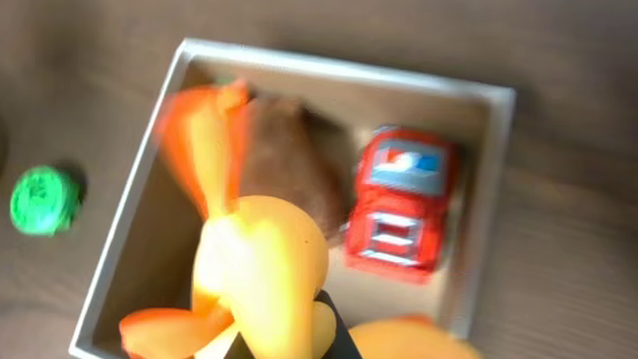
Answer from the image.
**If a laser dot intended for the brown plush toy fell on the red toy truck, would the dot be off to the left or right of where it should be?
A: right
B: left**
A

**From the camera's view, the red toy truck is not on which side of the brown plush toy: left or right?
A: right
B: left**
B

